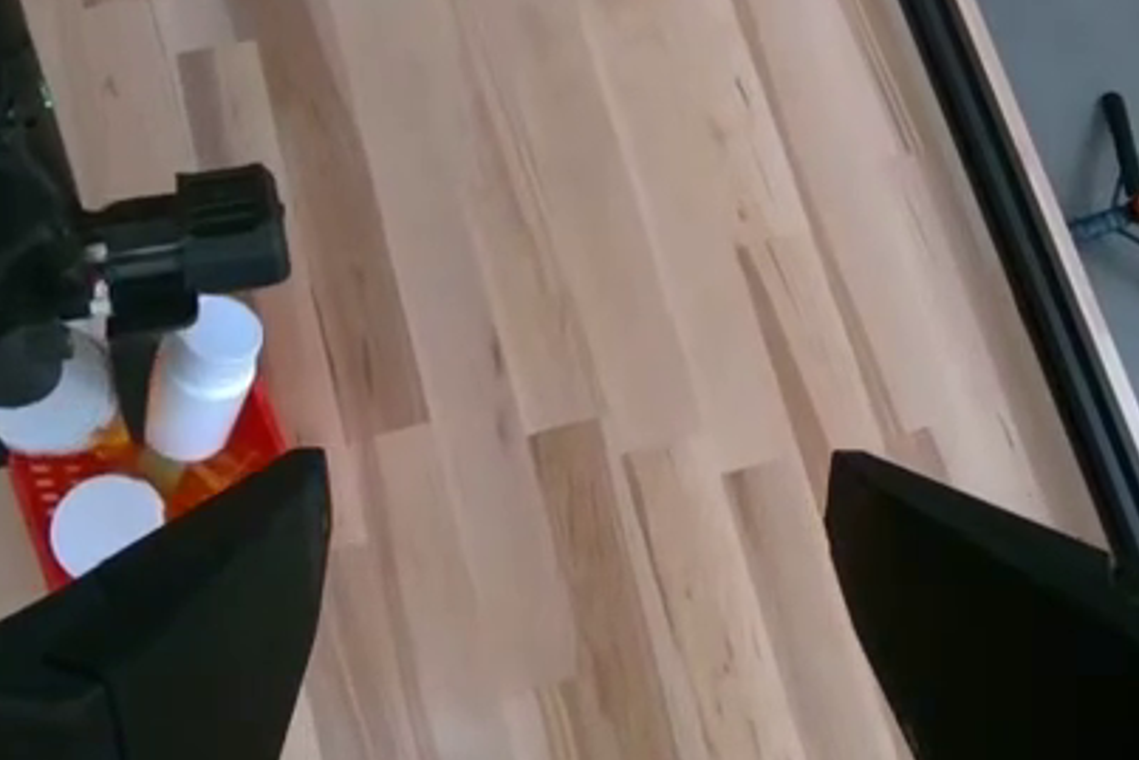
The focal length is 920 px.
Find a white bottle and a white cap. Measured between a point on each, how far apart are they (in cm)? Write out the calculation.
White bottle: pixel (202, 377), depth ≈ 37.2 cm
White cap: pixel (108, 512), depth ≈ 37.9 cm
Gap in the image plane ≈ 7.0 cm
Depth gap = 37.9 − 37.2 = 0.7 cm
Distance = √(gap in the image plane² + depth gap²) = √(7.0² + 0.7²) = 7.0 cm
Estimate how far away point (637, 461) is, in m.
0.464
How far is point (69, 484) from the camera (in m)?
0.399
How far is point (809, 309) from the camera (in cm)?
48.5
